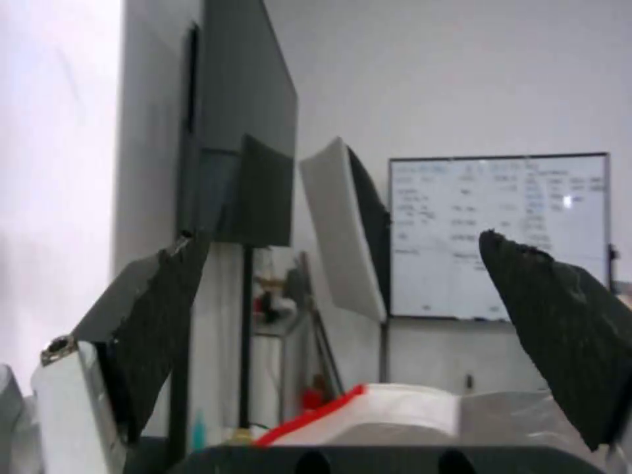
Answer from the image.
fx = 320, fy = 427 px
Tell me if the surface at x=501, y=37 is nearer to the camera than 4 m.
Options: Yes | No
Yes

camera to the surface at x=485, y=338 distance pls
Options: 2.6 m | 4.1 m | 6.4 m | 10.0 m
2.6 m

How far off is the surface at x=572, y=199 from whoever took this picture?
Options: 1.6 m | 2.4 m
2.4 m

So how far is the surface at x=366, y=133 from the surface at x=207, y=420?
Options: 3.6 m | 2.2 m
2.2 m

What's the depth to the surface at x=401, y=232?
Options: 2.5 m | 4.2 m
2.5 m

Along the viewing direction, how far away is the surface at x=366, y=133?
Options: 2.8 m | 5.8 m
2.8 m

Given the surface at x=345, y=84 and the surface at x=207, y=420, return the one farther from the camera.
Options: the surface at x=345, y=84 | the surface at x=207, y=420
the surface at x=345, y=84

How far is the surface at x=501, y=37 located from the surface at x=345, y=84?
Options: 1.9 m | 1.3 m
1.3 m

